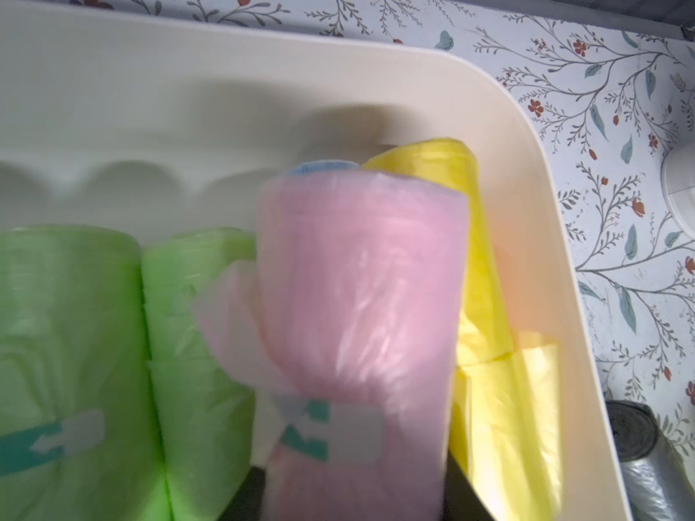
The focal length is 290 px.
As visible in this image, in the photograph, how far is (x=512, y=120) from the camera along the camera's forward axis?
0.406ft

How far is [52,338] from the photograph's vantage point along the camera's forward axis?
89 millimetres

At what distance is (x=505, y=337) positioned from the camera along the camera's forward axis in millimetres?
94

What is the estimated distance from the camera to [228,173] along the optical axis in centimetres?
15.2

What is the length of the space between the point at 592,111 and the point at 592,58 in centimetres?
5.4

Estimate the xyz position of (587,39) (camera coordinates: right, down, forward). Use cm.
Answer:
(22.5, -19.4, 26.9)

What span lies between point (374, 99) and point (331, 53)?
30 mm

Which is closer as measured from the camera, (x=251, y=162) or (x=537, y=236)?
(x=537, y=236)

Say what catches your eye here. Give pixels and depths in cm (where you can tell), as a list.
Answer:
- pink roll (359, 288)
- yellow roll (477, 253): 9.5 cm

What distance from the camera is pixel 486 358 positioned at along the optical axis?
0.292 ft

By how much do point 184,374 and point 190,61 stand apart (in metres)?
0.098

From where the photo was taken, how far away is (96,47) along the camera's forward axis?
9.0 centimetres

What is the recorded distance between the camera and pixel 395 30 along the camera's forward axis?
0.683 feet

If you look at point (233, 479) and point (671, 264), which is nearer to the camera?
point (233, 479)

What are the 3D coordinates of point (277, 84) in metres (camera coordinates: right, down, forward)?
(-0.027, -0.064, 0.114)

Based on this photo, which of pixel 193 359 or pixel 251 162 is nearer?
pixel 193 359

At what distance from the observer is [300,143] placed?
152 mm

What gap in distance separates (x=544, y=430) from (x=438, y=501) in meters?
0.054
